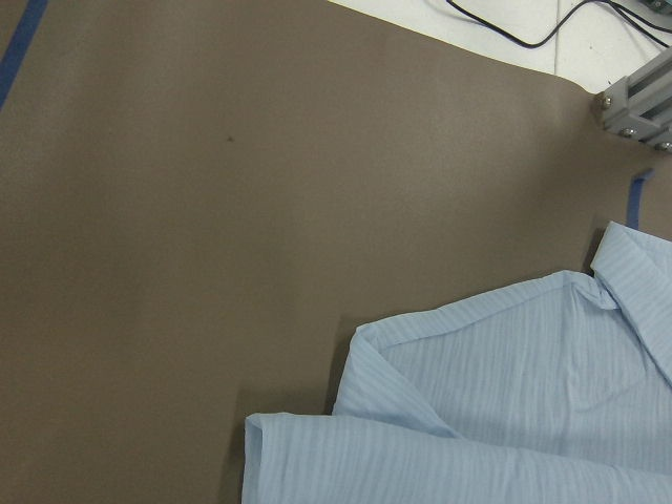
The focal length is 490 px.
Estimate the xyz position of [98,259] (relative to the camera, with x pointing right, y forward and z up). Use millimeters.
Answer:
(-119, 244, -2)

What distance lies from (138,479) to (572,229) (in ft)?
0.964

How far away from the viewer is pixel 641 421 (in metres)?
0.301

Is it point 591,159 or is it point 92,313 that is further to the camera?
point 591,159

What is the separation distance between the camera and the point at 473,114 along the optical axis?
0.327m

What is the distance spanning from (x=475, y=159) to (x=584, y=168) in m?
0.084

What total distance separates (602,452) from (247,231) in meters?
0.245

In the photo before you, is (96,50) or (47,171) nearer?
(47,171)

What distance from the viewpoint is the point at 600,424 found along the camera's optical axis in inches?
11.56

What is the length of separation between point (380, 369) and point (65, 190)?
189 mm

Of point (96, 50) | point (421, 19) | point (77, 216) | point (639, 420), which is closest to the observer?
point (77, 216)

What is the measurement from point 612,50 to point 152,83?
491 mm

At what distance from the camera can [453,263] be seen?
0.296m

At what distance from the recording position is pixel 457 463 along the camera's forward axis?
26.3 cm

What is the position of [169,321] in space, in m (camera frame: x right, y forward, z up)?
(-0.084, 0.246, -0.034)

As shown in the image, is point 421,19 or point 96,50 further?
point 421,19

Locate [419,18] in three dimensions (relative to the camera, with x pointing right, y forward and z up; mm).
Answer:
(80, 474, 230)

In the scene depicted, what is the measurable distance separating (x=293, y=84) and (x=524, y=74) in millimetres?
167

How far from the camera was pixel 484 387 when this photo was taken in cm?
28.0

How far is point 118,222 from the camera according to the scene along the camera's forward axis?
0.824ft

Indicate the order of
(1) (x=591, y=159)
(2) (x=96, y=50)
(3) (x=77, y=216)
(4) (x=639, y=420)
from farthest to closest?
(1) (x=591, y=159)
(4) (x=639, y=420)
(2) (x=96, y=50)
(3) (x=77, y=216)

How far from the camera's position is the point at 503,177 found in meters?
0.320

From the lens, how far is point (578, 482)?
27.7 cm
